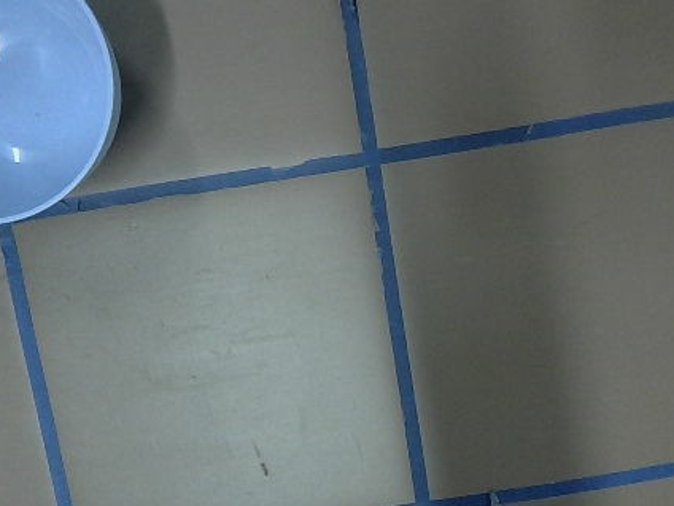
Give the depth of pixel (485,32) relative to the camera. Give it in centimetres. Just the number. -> 46
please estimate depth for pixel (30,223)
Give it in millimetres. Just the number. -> 484
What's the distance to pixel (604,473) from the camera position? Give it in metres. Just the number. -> 0.49
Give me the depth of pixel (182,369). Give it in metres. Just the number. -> 0.49
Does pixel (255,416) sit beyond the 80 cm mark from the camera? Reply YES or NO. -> NO
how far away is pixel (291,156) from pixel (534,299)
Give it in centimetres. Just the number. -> 18
